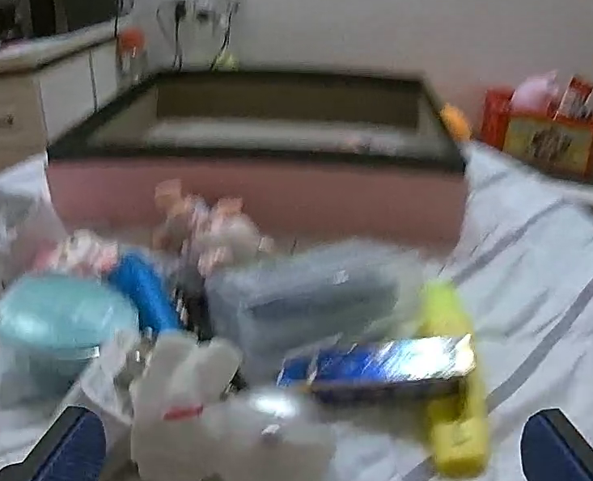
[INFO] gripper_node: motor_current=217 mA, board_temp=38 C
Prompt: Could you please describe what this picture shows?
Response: A blurry view of assorted small items, including a shiny packet, a clear plastic container and some toys, lying on a striped white cloth in front of a large open box.

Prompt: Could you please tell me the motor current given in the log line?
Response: 217 mA.

Prompt: How much more depth does point 237,3 have than point 294,342?
Response: 46.2 inches behind.

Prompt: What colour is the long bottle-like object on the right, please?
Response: Yellow.

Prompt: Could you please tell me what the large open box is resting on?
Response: A white cloth with grey stripes.

Prompt: What depth would a depth sensor at the camera report for the blue foil packet located at 376,360?
Response: Maybe 7.6 inches.

Prompt: Give the depth of point 180,3 relative to the camera.
Response: 54.7 inches from the camera.

